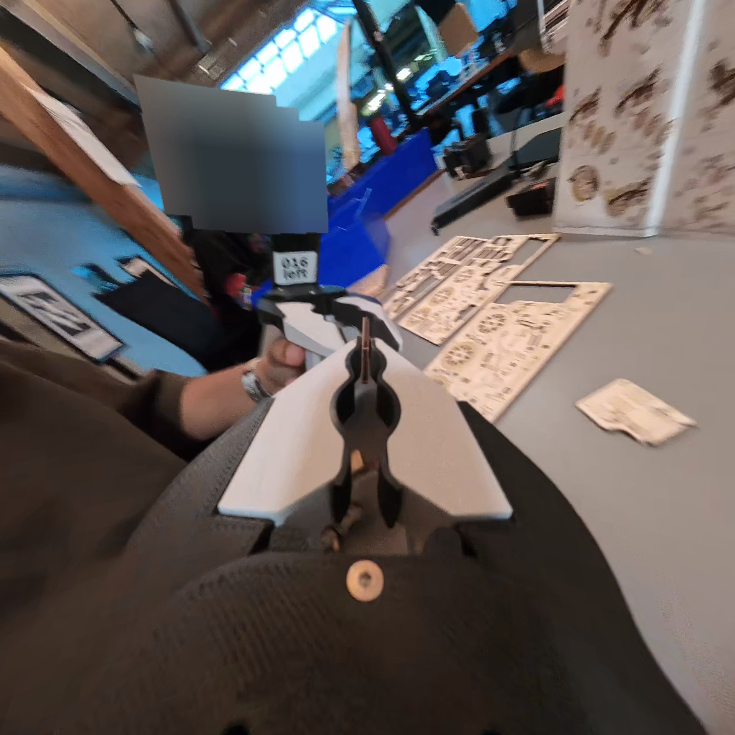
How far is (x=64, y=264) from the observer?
380.7 cm

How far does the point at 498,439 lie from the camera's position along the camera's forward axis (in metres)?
0.08

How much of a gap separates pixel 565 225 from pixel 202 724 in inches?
14.49

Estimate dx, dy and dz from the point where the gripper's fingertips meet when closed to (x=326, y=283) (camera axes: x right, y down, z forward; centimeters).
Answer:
(-7.8, -14.8, 44.0)

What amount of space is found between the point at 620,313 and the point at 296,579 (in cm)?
24.8

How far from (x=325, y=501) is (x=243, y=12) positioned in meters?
7.09

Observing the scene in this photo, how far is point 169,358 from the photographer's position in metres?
4.31

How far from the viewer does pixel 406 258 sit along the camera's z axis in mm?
532

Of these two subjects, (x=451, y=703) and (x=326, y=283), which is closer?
(x=451, y=703)

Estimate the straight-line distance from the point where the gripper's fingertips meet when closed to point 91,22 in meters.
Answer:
5.74

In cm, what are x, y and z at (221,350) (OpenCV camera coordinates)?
(-57.0, -6.6, 120.3)

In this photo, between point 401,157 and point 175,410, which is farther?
point 401,157

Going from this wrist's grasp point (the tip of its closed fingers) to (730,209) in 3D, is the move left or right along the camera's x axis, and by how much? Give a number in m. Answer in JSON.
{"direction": "right", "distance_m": 0.222}

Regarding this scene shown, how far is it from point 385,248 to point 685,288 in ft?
1.60

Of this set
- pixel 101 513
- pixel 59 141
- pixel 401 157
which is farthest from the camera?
pixel 59 141

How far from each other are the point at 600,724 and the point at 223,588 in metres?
0.05

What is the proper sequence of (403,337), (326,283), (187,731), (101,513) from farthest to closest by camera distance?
(326,283)
(403,337)
(101,513)
(187,731)

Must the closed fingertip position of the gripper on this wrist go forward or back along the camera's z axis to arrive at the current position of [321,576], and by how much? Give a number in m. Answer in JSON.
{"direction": "back", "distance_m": 0.102}

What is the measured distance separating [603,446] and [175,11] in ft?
21.58

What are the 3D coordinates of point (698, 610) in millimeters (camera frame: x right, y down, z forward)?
(113, 83, 105)

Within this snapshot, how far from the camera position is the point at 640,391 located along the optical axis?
16.3 cm

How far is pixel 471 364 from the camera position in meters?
0.25

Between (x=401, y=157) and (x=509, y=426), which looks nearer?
(x=509, y=426)

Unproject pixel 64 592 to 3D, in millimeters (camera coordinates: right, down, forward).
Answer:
(-206, 153, 209)

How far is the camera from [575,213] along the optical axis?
0.28 m

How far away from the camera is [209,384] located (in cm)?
40.8

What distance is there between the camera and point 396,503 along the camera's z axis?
7.3 centimetres
